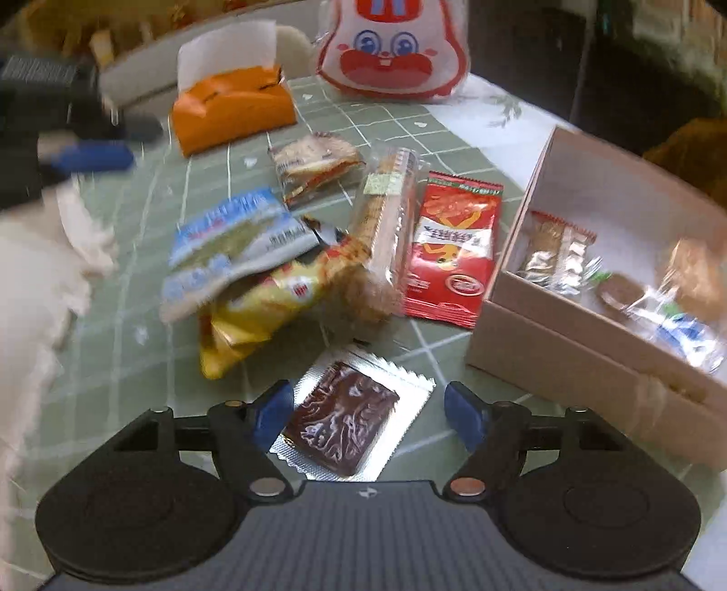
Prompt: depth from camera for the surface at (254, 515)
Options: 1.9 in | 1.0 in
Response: 1.9 in

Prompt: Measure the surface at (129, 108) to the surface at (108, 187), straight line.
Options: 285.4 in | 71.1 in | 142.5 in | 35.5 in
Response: 35.5 in

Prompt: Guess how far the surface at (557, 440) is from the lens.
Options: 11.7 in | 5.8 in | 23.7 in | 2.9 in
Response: 2.9 in

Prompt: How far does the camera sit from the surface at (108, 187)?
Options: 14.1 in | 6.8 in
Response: 14.1 in

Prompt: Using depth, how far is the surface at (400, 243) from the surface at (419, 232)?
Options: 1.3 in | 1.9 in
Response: 1.3 in

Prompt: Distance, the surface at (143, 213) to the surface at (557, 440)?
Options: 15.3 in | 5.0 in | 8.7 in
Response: 15.3 in

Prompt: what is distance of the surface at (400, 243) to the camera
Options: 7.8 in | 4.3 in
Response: 7.8 in

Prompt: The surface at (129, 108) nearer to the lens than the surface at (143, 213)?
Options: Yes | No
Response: No

